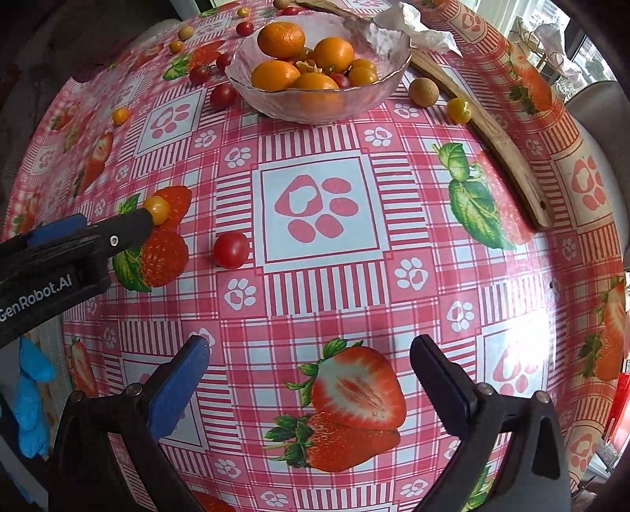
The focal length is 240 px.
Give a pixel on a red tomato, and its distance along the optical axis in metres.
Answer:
(231, 250), 0.125 metres

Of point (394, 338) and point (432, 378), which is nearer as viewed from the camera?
point (432, 378)

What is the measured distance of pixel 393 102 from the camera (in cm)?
14.9

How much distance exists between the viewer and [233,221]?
144 mm

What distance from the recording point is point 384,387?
0.391ft

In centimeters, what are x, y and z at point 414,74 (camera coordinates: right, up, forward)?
(9.6, 17.7, 15.3)

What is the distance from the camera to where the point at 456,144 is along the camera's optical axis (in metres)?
0.14

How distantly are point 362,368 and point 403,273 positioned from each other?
57 mm

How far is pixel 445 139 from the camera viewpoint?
13.9 cm

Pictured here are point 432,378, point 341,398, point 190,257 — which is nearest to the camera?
point 432,378

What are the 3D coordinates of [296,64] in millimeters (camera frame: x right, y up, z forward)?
(-9, 150, 131)

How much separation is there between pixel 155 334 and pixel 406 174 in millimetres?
199

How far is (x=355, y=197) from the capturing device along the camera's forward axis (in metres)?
0.14

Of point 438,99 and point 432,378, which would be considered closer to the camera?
point 432,378

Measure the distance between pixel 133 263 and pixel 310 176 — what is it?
145 millimetres

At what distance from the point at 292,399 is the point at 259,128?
0.18 m

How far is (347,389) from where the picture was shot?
12.1cm

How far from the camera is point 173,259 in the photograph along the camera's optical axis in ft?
0.48
